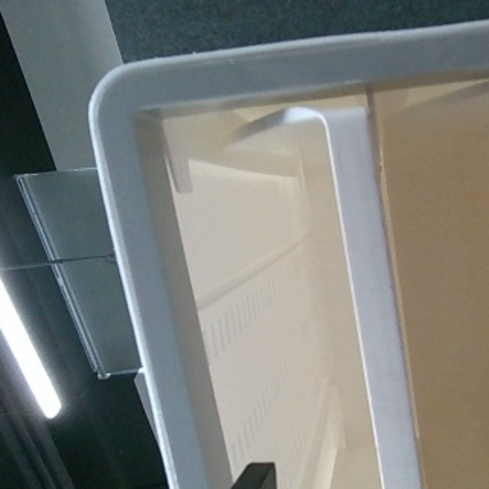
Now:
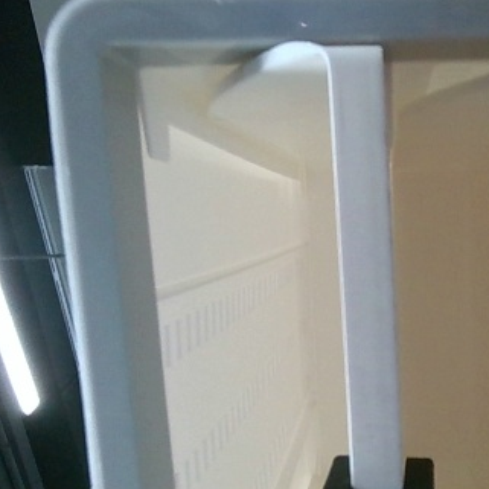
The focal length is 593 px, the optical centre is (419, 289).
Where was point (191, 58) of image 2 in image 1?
[205, 111]
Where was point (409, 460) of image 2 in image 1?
moved
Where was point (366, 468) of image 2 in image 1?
[385, 433]
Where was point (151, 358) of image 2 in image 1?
[198, 361]
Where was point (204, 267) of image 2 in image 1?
[227, 276]
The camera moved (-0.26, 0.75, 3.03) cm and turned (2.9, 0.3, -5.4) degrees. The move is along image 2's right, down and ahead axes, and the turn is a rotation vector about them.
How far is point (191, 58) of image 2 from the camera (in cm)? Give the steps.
Match in image 1: (205, 111)
Lens distortion: small
With the camera's turn undone = (205, 111) rotated by (-2.9, -0.3, 5.4) degrees = (221, 124)
Disparity in y = 124 - 58 = 66 px
Pixels from centre = 124 - 289 = -165 px
Depth = (focal length · move down - pixels from centre · move ahead) / disparity = (593 · 0.75 - (-165) · 3.03) / 66 = (444.75 - (-499.95)) / 66 = 944.7 / 66 = 14.3 cm
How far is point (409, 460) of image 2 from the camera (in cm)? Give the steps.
Match in image 1: it moved, so can't triangulate
Estimated depth ≈ 16.0 cm
